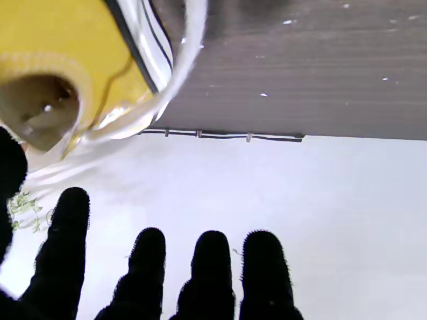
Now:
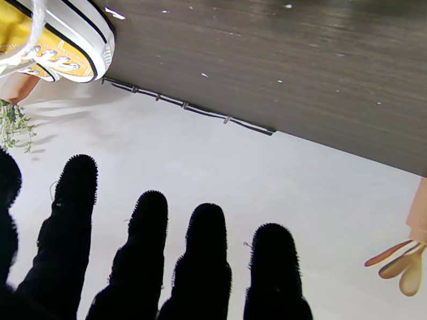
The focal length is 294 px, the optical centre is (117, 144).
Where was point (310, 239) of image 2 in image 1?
[380, 237]
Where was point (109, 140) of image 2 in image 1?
[129, 192]
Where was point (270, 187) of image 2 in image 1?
[320, 195]
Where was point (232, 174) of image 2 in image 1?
[276, 192]
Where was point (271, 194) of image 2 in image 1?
[323, 202]
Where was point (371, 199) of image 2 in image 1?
[421, 178]
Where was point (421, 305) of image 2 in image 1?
out of view
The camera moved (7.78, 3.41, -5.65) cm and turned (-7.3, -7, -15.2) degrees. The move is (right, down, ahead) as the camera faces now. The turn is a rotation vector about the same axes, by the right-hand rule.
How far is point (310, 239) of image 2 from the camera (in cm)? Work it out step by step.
In image 1: (380, 237)
Lens distortion: small
Without the rotation = (380, 237) rotated by (7.3, 7, 15.2) degrees = (404, 280)
Parallax in x = 404 − 310 = 94 px
Pixels from centre = 404 − 117 = 287 px
Depth = (focal length × move right − pixels from centre × move ahead) ÷ parallax = (294 × 7.78 − 287 × (-5.65)) ÷ 94 = (2287.32 − (-1621.55)) ÷ 94 = 3908.87 ÷ 94 = 41.6 cm
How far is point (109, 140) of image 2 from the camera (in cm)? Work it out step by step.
In image 1: (129, 192)
Lens distortion: small
Without the rotation = (129, 192) rotated by (7.3, 7, 15.2) degrees = (156, 161)
Parallax in x = 156 − 109 = 47 px
Pixels from centre = 156 − 117 = 39 px
Depth = (focal length × move right − pixels from centre × move ahead) ÷ parallax = (294 × 7.78 − 39 × (-5.65)) ÷ 47 = (2287.32 − (-220.35)) ÷ 47 = 2507.67 ÷ 47 = 53.4 cm
